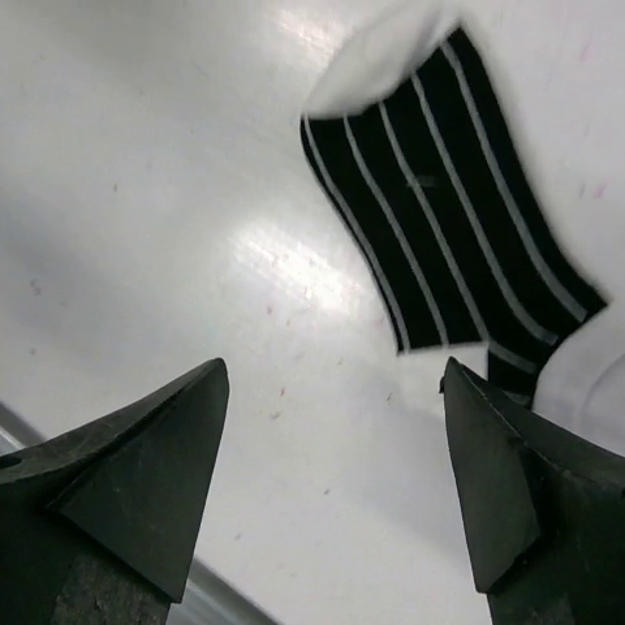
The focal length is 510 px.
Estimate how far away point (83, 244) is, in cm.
28.4
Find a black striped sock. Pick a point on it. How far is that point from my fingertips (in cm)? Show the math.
Where the fingertips would meet: at (333, 373), depth ≈ 14.9 cm
Black striped sock: at (421, 172), depth ≈ 22.8 cm
Ahead = object depth − fingertip depth = 22.8 − 14.9 = 7.9 cm
Right of the fingertips ≈ 3.6 cm
Down from the fingertips ≈ -8.0 cm
Total distance = √(ahead² + right² + down²) = √(7.9² + 3.6² + (-8.0)²) = 11.8 cm
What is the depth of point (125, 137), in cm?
26.5
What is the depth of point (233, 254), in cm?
26.0
